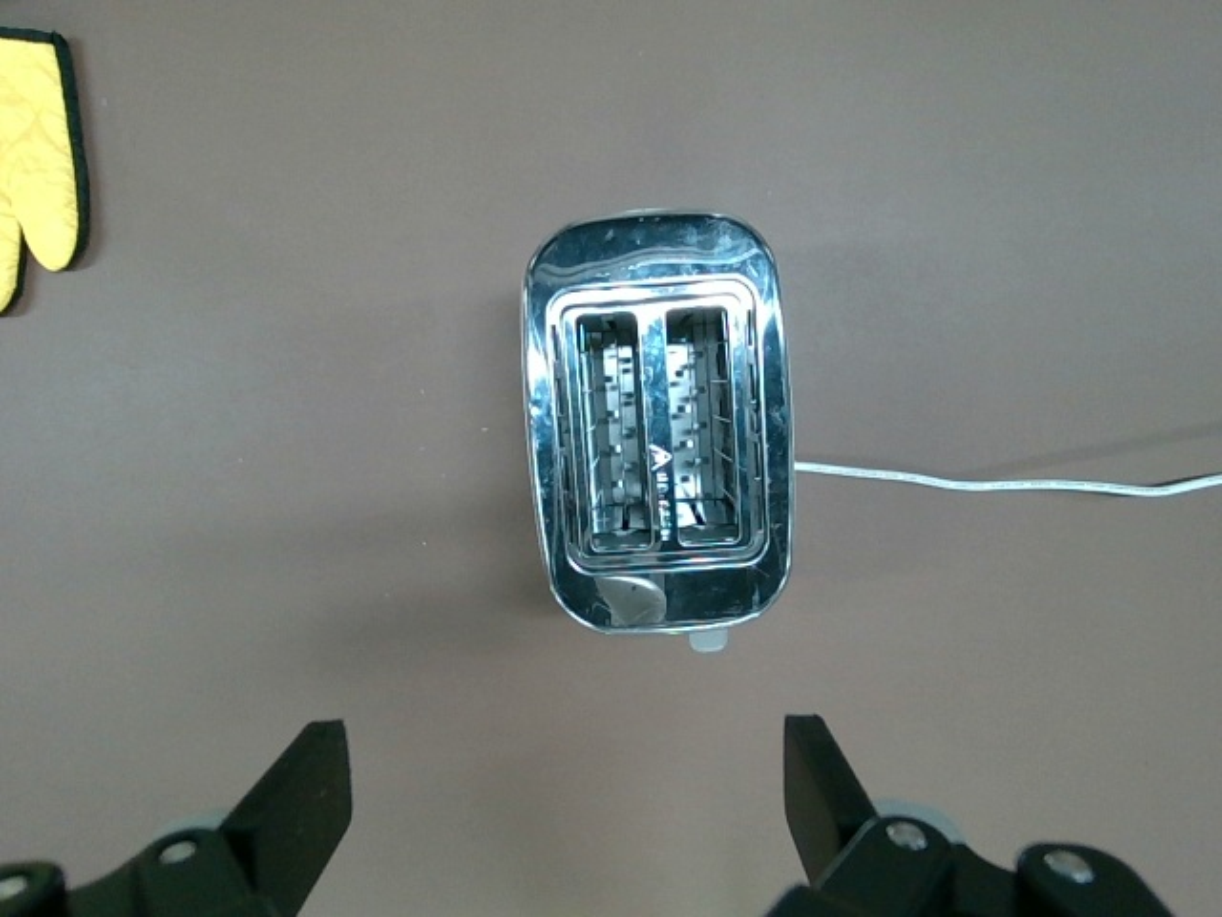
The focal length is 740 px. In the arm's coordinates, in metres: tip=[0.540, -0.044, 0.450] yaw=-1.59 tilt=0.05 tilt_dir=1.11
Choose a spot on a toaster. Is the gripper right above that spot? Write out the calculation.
Toaster: at (659, 447)
Where the gripper would land: (615, 515)
Offset right in the image ≈ 0.027 m
Offset up in the image ≈ 0.042 m
Image right, in the arm's axes = (cos(yaw), sin(yaw)) = (cos(-1.59), sin(-1.59)) = (-0.019, -1.000)
Image up, in the arm's axes = (-sin(yaw), cos(yaw)) = (1.000, -0.019)
Move = offset right · image right + offset up · image up = 0.027 · (-0.019, -1.000) + 0.042 · (1.000, -0.019) = (0.041, -0.028) m
Target = tip + move = (0.540, -0.044) + (0.041, -0.028) = (0.581, -0.072) m
Length of the move = √(0.041² + (-0.028)²) = 0.050 m
Lined up (within 0.02 m)? 0.050 ≥ 0.02, so no
